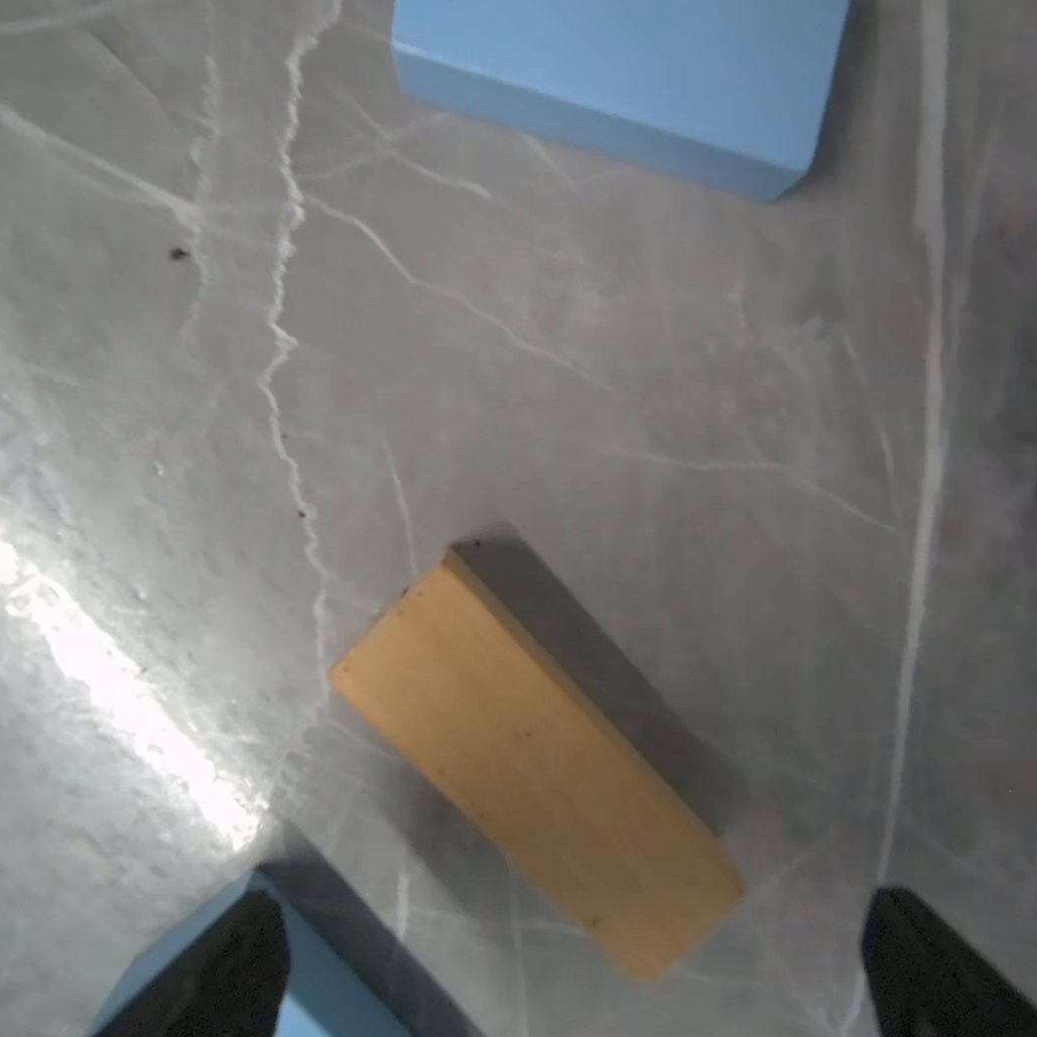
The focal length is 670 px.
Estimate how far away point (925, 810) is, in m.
0.14
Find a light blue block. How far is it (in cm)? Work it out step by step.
Location: (670, 68)
Endpoints: (401, 83), (831, 83)
Size in the image = 831 − 401 = 430 px
True size ≈ 6.2 cm
Distance from the camera = focal length × true size / size in the image = 670 × 6.2 / 430 = 9.7 cm
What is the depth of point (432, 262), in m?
0.11
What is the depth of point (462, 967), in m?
0.13
